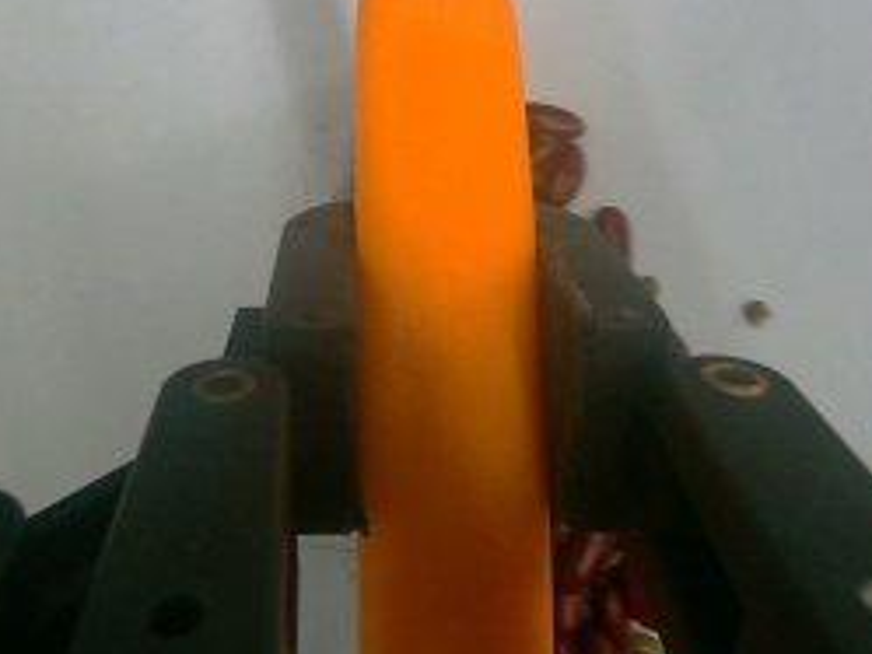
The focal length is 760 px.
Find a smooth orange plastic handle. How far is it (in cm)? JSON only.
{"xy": [453, 557], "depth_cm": 8.3}
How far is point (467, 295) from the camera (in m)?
0.09
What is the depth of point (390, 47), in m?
0.09
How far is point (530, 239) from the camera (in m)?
0.09
